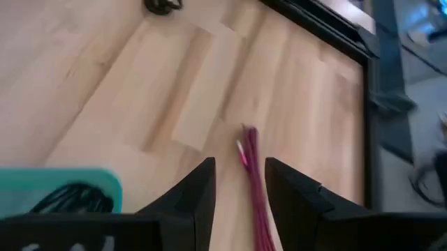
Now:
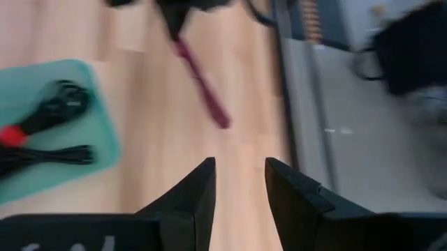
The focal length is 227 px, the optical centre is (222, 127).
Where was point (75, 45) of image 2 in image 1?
[123, 125]
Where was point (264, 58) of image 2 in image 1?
[350, 192]
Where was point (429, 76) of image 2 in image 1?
out of view
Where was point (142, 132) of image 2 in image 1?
out of view
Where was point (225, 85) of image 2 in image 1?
hidden
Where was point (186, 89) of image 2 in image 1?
[241, 219]
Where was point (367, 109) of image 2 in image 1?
hidden
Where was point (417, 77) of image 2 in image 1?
out of view
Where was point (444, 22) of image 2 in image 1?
out of view
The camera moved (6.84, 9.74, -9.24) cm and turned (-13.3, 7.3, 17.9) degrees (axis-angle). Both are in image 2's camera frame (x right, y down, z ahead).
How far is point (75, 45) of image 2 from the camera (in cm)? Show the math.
Match in image 1: (123, 125)
Lens distortion: small
Corrected for the turn = (123, 125) rotated by (13.3, -7.3, -17.9) degrees = (81, 108)
Parallax in y = 108 - 45 = 63 px
Pixels from centre = 108 - 127 = -19 px
Depth = (focal length * move down - pixels from centre * move ahead) / parallax = (227 * 9.74 - (-19) * (-9.24)) / 63 = (2210.98 - 175.56) / 63 = 2035.42 / 63 = 32.3 cm
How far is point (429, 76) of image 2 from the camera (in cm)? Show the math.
Match in image 1: out of view, so can't triangulate
Depth by eye ≈ 175.3 cm
